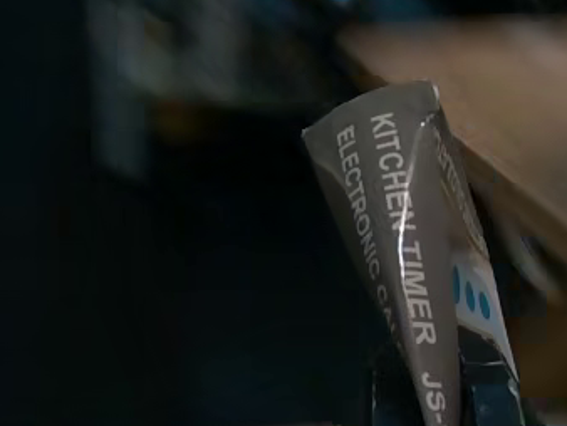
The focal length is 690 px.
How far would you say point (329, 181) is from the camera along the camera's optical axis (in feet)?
0.31

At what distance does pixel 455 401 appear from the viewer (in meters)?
0.07

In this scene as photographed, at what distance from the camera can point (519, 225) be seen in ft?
0.96

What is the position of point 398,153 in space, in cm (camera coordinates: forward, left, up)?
(8.9, -1.5, 0.8)

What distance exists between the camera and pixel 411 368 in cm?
7.7

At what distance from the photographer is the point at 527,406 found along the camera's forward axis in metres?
0.08

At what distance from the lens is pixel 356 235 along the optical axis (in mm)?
88

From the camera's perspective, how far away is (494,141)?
31.9 cm

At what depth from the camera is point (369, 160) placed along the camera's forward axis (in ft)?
0.29

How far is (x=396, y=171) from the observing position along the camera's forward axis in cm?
8.7
